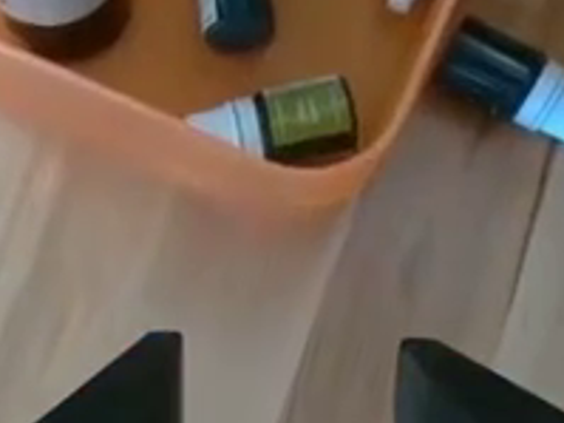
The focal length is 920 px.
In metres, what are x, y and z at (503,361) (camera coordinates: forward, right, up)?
(0.228, 0.054, -0.037)

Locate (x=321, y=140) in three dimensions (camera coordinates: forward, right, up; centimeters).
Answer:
(23.1, 0.9, 1.8)

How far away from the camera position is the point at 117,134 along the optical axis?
0.767 feet

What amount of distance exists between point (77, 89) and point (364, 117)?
7.6 centimetres

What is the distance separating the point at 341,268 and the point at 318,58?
0.193 ft

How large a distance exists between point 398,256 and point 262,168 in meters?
0.049

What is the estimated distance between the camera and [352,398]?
224mm

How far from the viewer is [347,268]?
234mm

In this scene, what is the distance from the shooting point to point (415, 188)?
0.791 ft

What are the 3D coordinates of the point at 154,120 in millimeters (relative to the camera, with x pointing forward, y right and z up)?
(210, -30, 21)

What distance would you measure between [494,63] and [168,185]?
88mm

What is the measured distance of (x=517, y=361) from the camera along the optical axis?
0.228 metres

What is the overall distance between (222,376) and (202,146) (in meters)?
0.058

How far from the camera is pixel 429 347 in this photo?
0.104 m

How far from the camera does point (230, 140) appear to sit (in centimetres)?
22.7

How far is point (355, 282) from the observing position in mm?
233

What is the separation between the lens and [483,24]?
0.789ft

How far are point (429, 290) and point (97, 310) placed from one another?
0.083 meters
